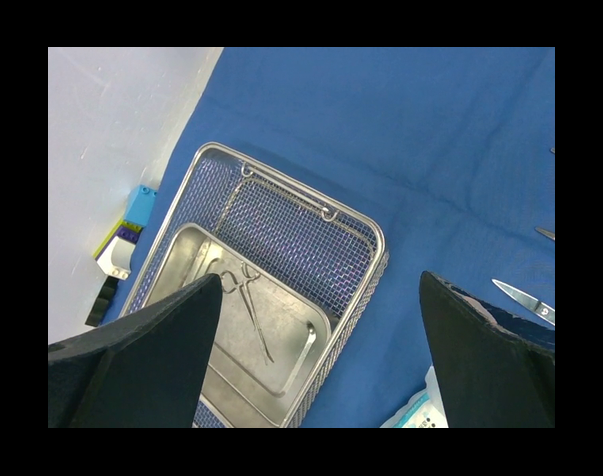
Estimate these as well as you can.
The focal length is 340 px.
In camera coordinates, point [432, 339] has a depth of 13 centimeters.
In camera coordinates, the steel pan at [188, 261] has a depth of 46 centimeters.
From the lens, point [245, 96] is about 47 centimeters away.
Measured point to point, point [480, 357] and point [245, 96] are 46 centimeters apart.
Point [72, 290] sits 53 centimeters from the camera.
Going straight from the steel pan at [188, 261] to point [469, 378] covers 41 centimeters.
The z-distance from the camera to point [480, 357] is 9 centimeters.
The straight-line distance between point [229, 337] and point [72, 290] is 29 centimeters.
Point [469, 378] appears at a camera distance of 10 centimeters.
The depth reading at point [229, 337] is 42 centimeters.
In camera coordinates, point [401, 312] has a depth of 33 centimeters.
